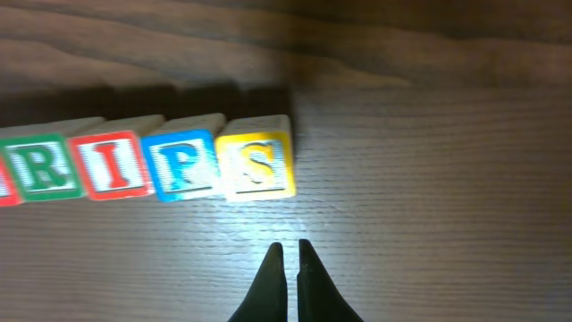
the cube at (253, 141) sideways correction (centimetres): 1.2 to the left
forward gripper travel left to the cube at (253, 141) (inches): 1.5
